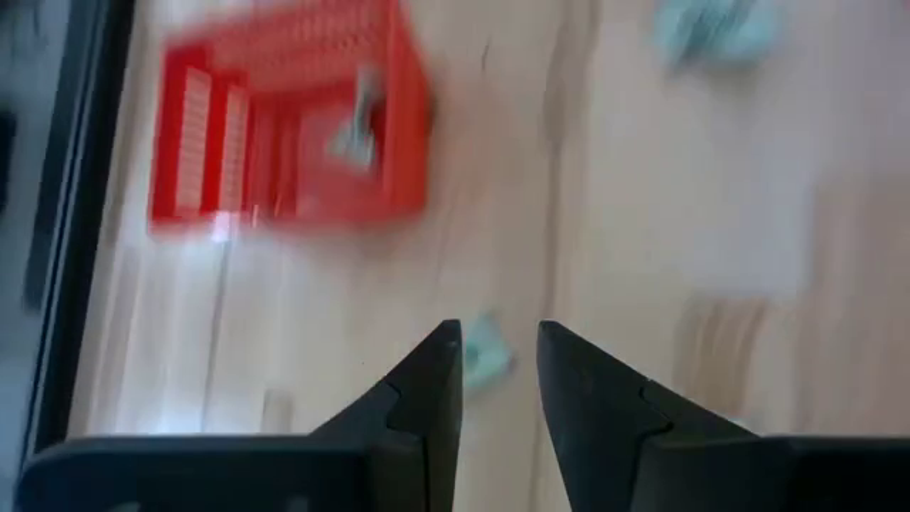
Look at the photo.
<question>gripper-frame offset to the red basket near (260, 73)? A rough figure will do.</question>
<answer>0.13 m left; 0.07 m up; 0.19 m forward</answer>
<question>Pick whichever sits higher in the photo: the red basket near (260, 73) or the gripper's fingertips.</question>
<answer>the red basket near (260, 73)</answer>
